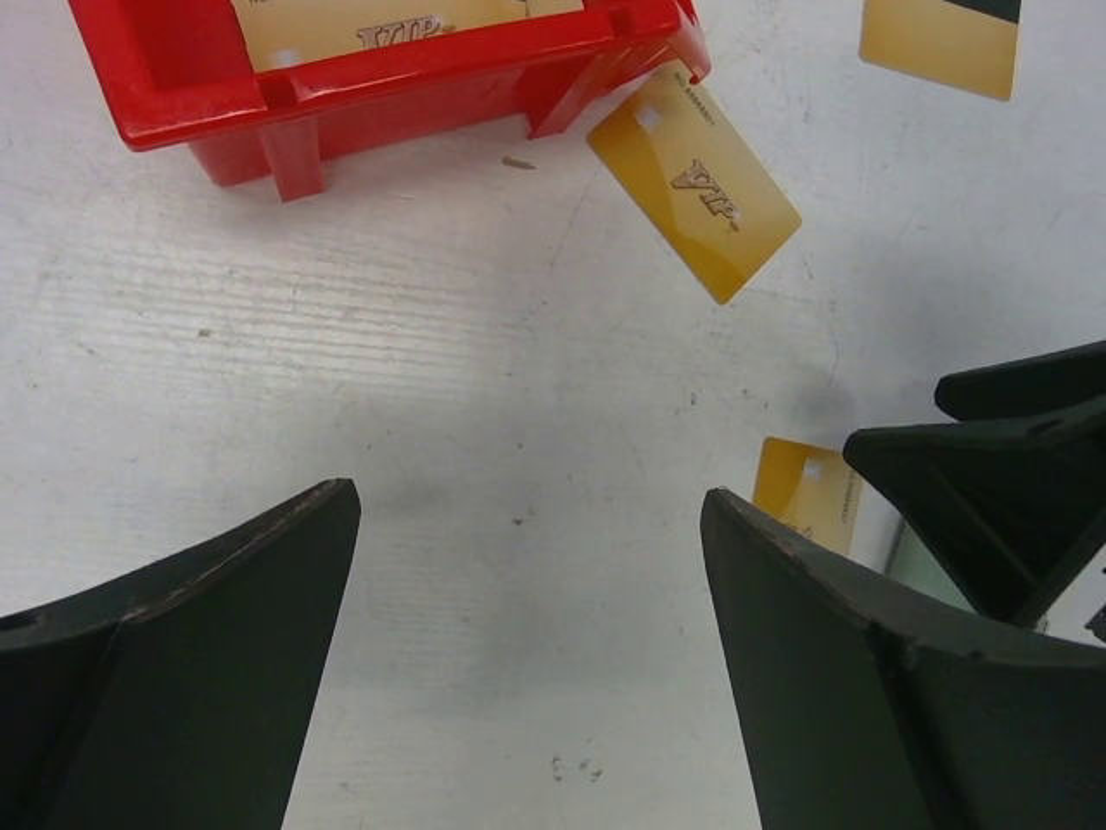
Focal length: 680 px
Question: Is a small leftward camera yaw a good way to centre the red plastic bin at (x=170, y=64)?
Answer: Yes

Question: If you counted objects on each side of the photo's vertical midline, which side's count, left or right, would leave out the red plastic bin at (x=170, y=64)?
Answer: Right

